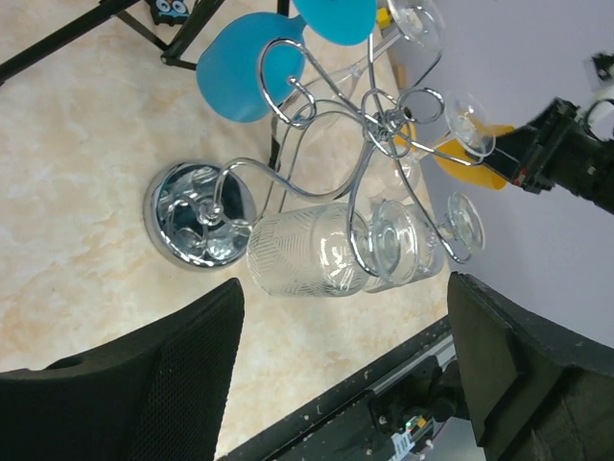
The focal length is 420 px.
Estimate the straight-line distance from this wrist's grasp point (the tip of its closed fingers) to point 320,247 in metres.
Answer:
0.113

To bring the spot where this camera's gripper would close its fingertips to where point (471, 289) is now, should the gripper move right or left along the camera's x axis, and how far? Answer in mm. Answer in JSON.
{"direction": "right", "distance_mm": 34}

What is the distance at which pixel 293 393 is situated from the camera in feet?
1.928

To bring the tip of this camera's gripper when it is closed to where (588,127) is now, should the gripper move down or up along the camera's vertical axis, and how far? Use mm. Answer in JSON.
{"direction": "up", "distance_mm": 128}

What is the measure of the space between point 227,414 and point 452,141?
0.417 m

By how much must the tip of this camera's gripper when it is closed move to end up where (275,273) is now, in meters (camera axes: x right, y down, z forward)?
(-0.037, 0.010, 0.146)

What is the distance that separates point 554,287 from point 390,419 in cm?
43.0

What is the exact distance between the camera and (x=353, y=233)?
247mm

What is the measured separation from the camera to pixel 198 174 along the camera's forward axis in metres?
0.550

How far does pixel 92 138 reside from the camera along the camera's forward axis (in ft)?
1.636

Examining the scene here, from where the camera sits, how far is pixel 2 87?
45.7 centimetres

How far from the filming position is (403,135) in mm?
324

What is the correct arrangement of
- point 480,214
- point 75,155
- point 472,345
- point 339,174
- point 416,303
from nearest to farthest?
1. point 472,345
2. point 75,155
3. point 339,174
4. point 416,303
5. point 480,214

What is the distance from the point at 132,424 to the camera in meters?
0.074

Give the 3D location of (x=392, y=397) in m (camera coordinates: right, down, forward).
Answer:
(0.145, 0.281, 0.685)

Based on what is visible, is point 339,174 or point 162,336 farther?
point 339,174

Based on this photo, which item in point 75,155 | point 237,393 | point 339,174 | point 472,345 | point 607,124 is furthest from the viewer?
point 339,174

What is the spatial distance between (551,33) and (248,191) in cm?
62.7

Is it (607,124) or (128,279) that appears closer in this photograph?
(607,124)

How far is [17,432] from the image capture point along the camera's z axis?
0.178 feet

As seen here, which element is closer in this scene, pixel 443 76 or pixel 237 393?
pixel 237 393

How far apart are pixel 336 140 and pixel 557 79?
1.414ft

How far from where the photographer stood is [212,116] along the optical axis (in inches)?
23.69

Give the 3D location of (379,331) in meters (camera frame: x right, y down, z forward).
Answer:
(0.127, 0.177, 0.717)

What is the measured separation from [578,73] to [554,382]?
2.713 feet

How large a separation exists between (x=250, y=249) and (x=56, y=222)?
26.5 centimetres

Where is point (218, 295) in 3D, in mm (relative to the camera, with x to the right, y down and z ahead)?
(-26, 19, 125)
